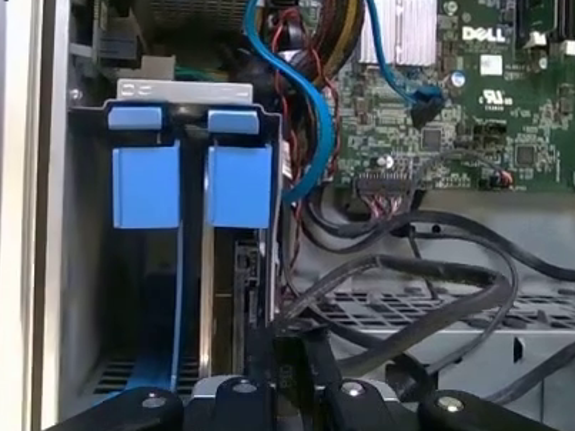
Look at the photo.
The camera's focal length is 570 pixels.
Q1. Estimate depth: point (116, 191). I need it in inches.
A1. Depth: 6.9in.

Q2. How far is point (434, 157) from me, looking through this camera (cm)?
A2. That's 33.1cm.

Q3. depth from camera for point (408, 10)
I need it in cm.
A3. About 32.0cm.

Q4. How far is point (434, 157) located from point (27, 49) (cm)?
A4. Just about 24.2cm.

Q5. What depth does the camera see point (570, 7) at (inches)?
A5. It's 12.9in away.

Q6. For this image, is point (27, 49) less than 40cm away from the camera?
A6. yep

